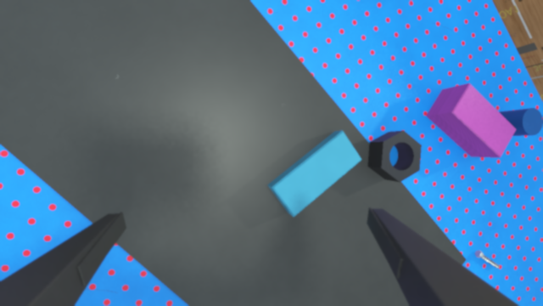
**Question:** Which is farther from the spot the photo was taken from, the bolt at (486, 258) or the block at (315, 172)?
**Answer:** bolt

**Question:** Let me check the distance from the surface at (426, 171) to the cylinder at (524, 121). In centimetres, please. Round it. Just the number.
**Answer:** 10

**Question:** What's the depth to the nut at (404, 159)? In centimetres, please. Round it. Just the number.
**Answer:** 26

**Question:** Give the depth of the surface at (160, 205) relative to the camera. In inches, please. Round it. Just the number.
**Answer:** 9

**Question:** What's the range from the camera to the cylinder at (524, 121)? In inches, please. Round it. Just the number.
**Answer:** 10

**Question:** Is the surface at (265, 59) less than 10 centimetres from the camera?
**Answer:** No

